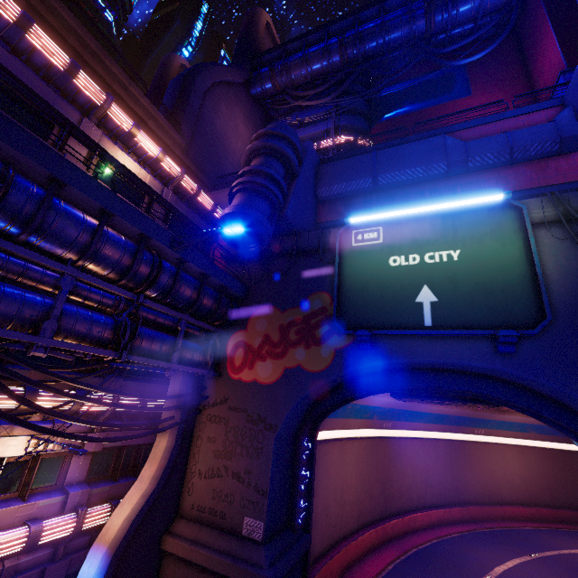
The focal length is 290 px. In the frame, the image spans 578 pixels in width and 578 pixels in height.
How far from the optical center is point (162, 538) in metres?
12.6

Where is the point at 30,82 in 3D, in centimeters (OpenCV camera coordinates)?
(-1058, -844, 1182)

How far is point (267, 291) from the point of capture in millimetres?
16016

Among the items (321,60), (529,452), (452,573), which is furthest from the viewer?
(529,452)

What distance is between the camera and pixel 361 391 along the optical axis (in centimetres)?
1456

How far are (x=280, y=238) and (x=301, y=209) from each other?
2.09m

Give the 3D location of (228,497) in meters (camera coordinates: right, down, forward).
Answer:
(-2.65, 9.20, 12.77)

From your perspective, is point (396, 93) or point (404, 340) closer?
point (404, 340)

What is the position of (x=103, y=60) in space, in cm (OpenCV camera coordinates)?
(-1085, -1338, 1689)

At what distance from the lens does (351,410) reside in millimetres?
21719

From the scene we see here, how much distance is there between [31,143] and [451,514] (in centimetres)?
4218

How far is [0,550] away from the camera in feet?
32.0

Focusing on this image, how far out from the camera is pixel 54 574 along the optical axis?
11.4 metres

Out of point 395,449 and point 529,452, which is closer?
point 395,449

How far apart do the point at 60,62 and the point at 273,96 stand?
28780 mm

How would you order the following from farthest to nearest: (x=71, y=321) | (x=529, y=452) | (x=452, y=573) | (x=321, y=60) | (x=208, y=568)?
(x=529, y=452)
(x=321, y=60)
(x=452, y=573)
(x=208, y=568)
(x=71, y=321)

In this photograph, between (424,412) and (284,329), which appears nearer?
(284,329)

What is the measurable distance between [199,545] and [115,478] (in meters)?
5.63

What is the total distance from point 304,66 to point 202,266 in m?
29.5

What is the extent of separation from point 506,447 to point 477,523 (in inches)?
407

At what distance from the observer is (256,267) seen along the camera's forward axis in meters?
17.0

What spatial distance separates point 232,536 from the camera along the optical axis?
1206 cm

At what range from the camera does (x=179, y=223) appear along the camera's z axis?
64.9 feet
